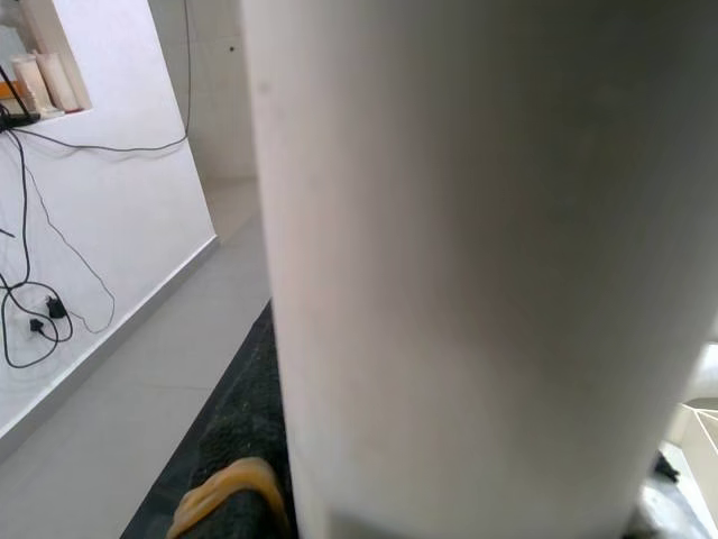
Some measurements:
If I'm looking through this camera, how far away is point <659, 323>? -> 5.4 centimetres
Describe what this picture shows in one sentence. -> A large, blurry, pale cylindrical shape fills much of the view, with a white wall, hanging black cables and a grey floor to its left, and a dark surface with a yellowish-orange object at the bottom.
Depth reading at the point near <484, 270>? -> 5.2 centimetres
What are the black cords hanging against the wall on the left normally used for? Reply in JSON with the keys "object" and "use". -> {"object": "black cords", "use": "carrying electrical power to devices"}
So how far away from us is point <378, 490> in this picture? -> 6.6 centimetres
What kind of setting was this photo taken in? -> Indoors, in a white-walled room
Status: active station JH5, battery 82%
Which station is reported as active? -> JH5
